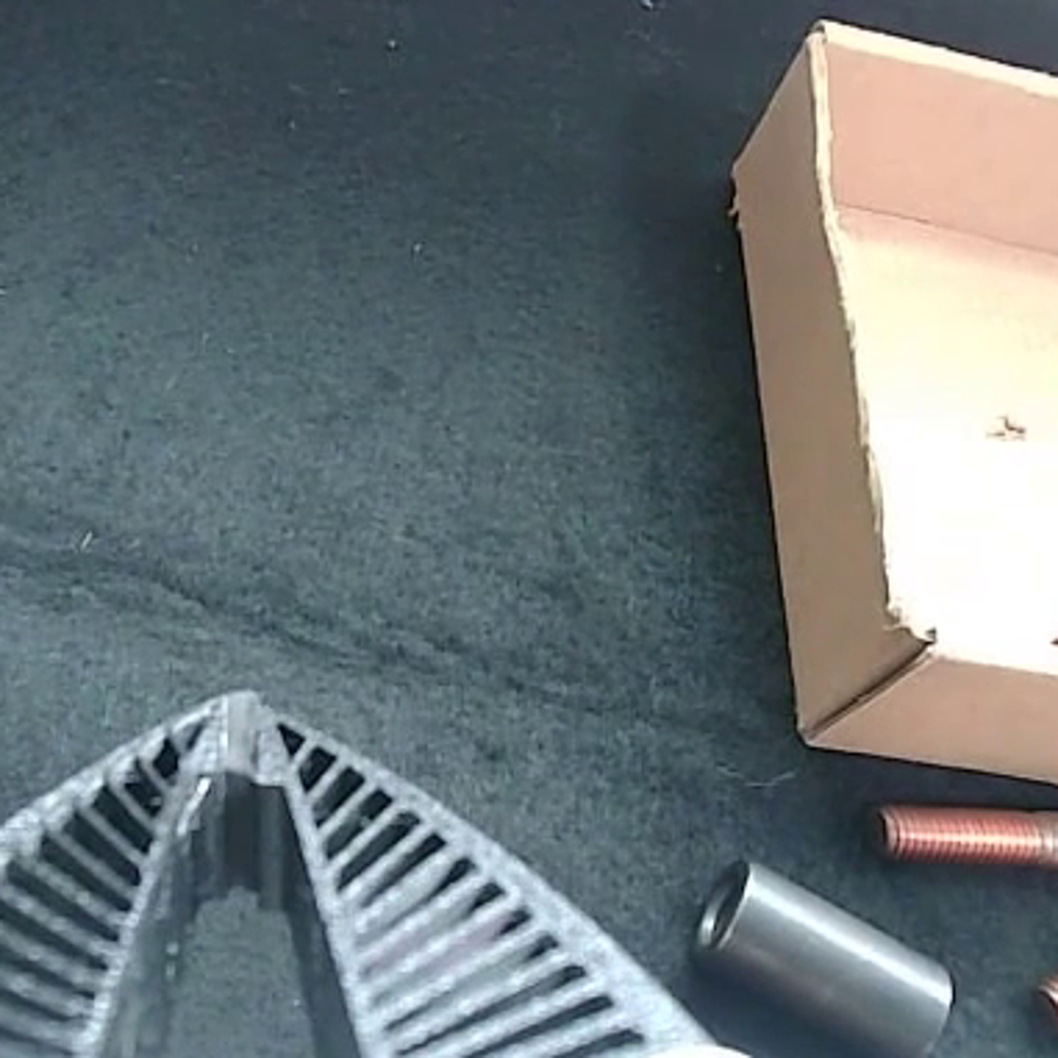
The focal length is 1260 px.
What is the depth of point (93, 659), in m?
0.18
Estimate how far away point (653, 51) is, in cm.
29.2
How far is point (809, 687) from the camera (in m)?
0.20
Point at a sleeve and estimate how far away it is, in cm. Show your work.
Pixel: (826, 956)
Edge pixels: (795, 1021), (854, 913)
Apparent size = sqrt((854 - 795)^2 + (1021 - 913)^2) = 123 px
Actual size ≈ 1.6 cm
Distance = focal length * actual size / apparent size = 1260 * 1.6 / 123 = 16.4 cm
